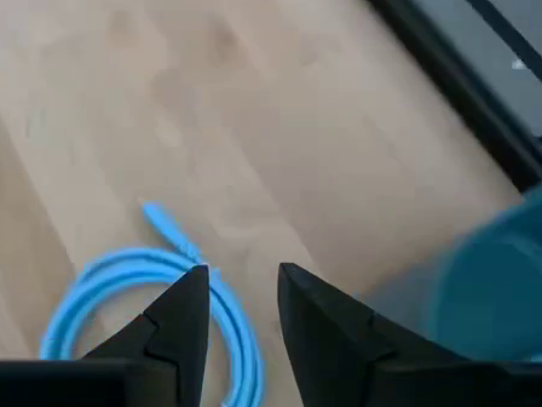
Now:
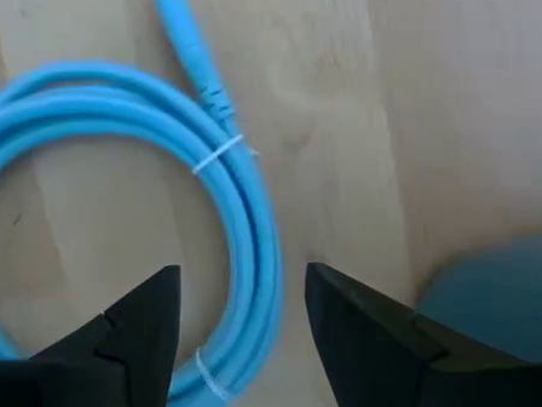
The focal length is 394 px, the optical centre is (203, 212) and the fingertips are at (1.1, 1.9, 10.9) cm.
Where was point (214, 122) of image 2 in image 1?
[190, 261]
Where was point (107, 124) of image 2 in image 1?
[135, 278]
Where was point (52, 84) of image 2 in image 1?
[104, 264]
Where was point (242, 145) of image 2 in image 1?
[207, 268]
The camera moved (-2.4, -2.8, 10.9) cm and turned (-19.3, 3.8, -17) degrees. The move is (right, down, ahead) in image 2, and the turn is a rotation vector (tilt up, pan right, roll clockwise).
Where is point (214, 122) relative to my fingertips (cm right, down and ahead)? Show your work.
In image 1: (190, 261)
Lens distortion: small
With the camera's turn undone = (190, 261) rotated by (19.3, -3.8, 17) degrees = (169, 118)
Parallax in x = 169 - 214 = -45 px
Pixels from centre = 169 - 203 = -34 px
Depth = (focal length * move right - pixels from centre * move ahead) / parallax = (394 * (-2.4) - (-34) * 10.9) / (-45) = (-945.6 - (-370.6)) / (-45) = -575 / (-45) = 12.8 cm
Right of the camera = (x - centre x) * depth / focal length = (214 - 203) * 12.8 / 394 = 0.4 cm
Down from the camera = (y - centre y) * depth / focal length = (122 - 212) * 12.8 / 394 = -2.9 cm
From the fingertips = (right, down, depth) - fingertips = (0.4, -2.9, 12.8) - (1.1, 1.9, 10.9) = (-0.7, -4.8, 1.9) cm
Is that point where the fingertips would close? no
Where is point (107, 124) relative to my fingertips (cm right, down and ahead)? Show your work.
In image 1: (135, 278)
Lens distortion: small
With the camera's turn undone = (135, 278) rotated by (19.3, -3.8, 17) degrees = (110, 118)
Parallax in y = 118 - 124 = -6 px, too small to triangulate
Estimated depth ≈ 13.4 cm
Right of the camera = (x - centre x) * depth / focal length = (107 - 203) * 13.4 / 394 = -3.3 cm
Down from the camera = (y - centre y) * depth / focal length = (124 - 212) * 13.4 / 394 = -3.0 cm
From the fingertips = (right, down, depth) - fingertips = (-3.3, -3.0, 13.4) - (1.1, 1.9, 10.9) = (-4.4, -4.9, 2.5) cm
Is that point where the fingertips would close? no
